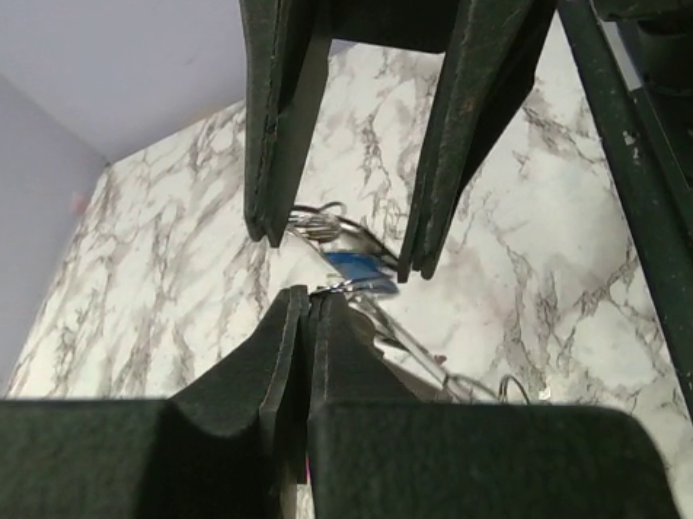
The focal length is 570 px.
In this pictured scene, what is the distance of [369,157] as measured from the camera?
0.568 m

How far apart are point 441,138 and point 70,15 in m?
0.785

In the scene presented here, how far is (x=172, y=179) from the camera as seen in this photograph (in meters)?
0.768

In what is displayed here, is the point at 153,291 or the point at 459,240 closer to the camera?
the point at 459,240

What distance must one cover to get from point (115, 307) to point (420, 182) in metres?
0.612

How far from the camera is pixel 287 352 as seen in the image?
10.0 centimetres

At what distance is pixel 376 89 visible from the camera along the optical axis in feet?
2.069

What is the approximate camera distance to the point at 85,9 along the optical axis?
2.387ft

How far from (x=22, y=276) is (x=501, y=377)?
2.197 feet

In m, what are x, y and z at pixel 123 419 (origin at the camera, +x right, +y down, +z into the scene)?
(-0.013, 0.009, 0.033)

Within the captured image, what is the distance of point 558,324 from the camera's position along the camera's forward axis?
0.372 meters

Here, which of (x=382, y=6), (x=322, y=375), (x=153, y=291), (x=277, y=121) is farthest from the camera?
(x=153, y=291)

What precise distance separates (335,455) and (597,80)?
51.4 centimetres

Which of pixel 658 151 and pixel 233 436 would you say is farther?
pixel 658 151

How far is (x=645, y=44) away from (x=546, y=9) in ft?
1.065

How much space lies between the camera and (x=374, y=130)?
59.0cm

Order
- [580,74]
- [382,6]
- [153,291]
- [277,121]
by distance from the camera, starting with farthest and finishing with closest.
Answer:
[153,291] → [580,74] → [382,6] → [277,121]

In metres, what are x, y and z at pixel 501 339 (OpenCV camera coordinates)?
(0.104, 0.053, 0.387)

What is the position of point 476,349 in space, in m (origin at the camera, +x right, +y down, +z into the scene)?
(0.089, 0.061, 0.392)

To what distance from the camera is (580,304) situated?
37.1 cm

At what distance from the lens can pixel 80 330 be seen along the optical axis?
0.676m

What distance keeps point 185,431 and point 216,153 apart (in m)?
0.736

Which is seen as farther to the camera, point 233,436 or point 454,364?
point 454,364
